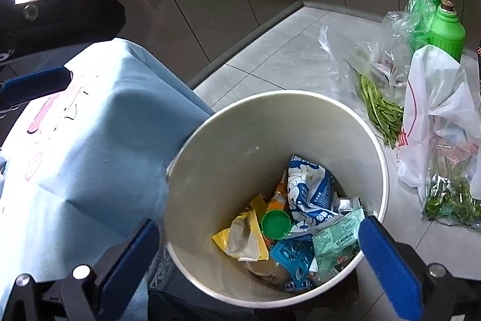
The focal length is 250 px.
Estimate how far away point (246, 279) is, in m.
0.276
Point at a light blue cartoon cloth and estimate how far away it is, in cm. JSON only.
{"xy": [88, 152], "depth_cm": 14.4}
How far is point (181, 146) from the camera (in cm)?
24.4
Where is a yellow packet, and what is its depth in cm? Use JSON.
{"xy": [240, 241], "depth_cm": 28.3}
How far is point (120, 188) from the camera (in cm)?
15.4
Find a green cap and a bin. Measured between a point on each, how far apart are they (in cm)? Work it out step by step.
Green cap: pixel (276, 221), depth: about 29.5 cm
Bin: pixel (235, 158), depth: about 29.7 cm
Offset across the image: about 9.2 cm
Depth offset = 29.7 - 29.5 = 0.2 cm
Total distance = sqrt(offset across the image^2 + depth offset^2) = sqrt(9.2^2 + 0.2^2) = 9.2 cm
